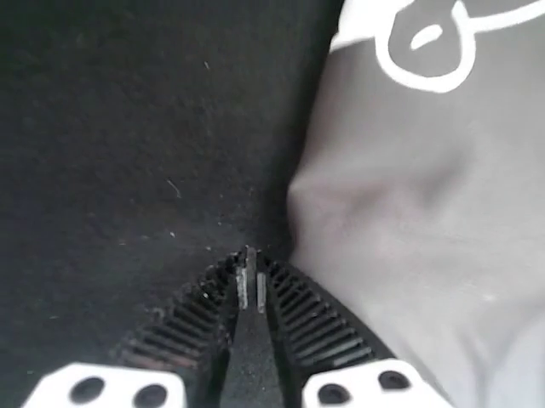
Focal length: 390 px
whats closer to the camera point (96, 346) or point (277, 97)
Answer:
point (277, 97)
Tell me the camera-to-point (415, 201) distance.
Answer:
about 0.151 m
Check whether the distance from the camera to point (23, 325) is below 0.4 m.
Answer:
yep
